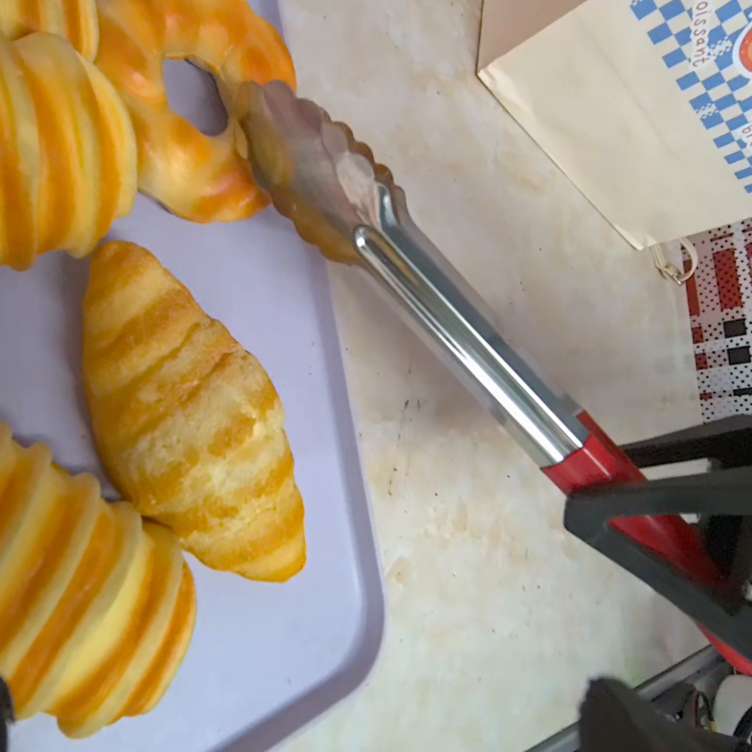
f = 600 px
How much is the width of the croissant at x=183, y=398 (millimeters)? 64 mm
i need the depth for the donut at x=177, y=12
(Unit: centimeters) 23.9 cm
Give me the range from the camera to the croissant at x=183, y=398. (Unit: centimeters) 20.6 cm
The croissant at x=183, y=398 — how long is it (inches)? 4.7 in
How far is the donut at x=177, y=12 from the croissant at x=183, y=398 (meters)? 0.146 m
